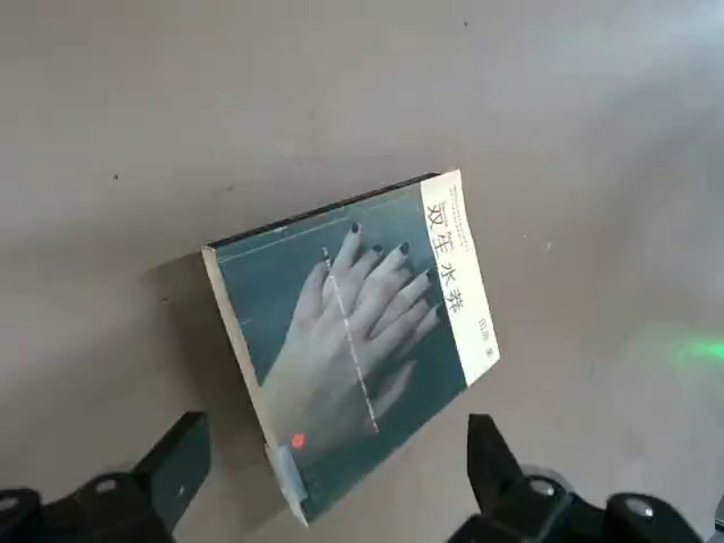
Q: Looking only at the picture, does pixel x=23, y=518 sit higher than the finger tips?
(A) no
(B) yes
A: (A)
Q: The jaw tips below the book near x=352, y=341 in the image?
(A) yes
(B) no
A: (A)
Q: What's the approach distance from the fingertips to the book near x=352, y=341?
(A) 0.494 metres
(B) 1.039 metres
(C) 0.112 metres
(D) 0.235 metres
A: (C)
